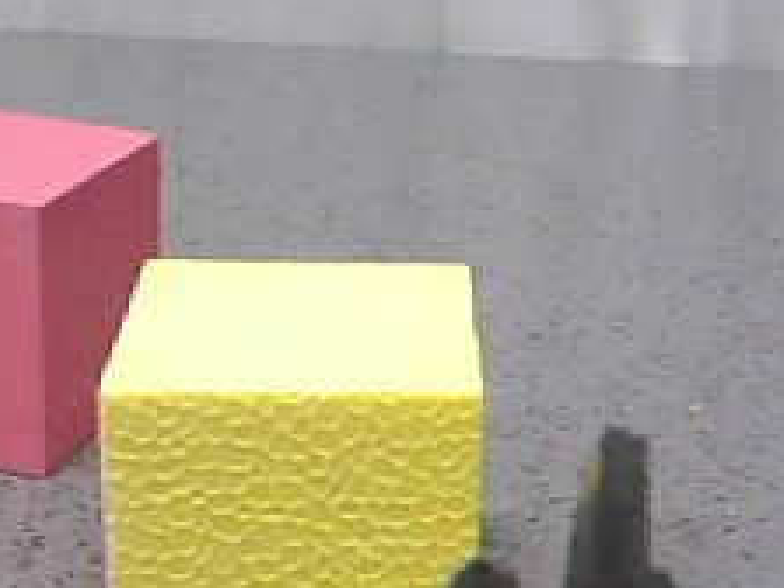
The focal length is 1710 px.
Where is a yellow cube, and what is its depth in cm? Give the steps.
Pixel: (292, 404)
Opposite edges: (106, 490), (481, 490)
Span in the image = 481 - 106 = 375 px
Actual span ≈ 5.9 cm
Distance = focal length * actual span / span in the image = 1710 * 5.9 / 375 = 26.9 cm
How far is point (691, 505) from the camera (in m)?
0.37
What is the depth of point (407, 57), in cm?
77.8
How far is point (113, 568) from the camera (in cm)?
27.5
